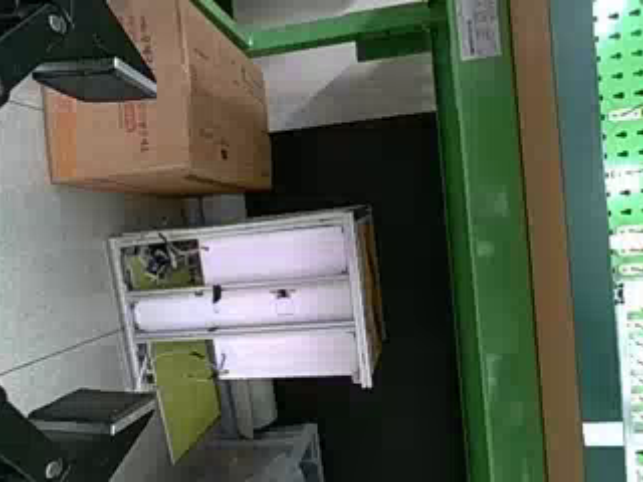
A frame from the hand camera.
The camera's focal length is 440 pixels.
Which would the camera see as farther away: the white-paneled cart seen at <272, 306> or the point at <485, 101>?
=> That would be the white-paneled cart seen at <272, 306>.
